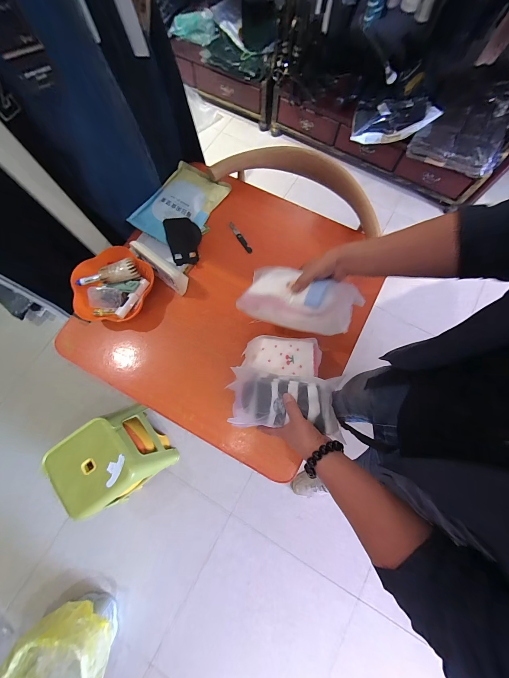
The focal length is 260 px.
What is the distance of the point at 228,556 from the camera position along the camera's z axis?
1003 millimetres

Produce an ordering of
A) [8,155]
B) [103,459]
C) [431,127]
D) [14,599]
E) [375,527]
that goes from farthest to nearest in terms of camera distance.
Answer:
[431,127] > [14,599] > [103,459] > [8,155] > [375,527]

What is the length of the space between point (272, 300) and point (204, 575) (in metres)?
1.093

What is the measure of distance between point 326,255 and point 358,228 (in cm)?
31.8

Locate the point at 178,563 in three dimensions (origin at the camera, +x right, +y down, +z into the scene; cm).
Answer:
(-29.7, 87.8, 100.3)

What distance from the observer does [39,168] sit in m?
0.480

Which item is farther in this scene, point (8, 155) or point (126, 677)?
point (126, 677)

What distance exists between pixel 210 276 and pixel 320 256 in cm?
30.6

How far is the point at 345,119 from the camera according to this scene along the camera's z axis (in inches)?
51.87

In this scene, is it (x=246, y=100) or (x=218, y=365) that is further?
(x=246, y=100)

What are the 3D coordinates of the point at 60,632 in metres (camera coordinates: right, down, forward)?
(-0.590, 0.895, 0.781)

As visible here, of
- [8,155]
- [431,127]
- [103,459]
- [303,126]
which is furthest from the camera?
[303,126]

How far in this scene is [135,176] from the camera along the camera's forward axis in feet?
2.050

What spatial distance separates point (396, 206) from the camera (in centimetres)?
142.1

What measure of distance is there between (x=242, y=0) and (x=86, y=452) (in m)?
2.238

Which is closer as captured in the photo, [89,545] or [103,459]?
[103,459]

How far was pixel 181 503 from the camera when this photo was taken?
109.3 centimetres

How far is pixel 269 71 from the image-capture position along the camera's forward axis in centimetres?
129.7

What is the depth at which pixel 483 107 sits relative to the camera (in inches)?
42.54

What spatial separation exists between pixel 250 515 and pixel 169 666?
0.558m

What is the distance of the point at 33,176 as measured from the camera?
1.555 ft

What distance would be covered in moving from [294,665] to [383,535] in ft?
4.098

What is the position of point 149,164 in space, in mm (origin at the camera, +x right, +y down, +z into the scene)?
(-258, -426, 627)
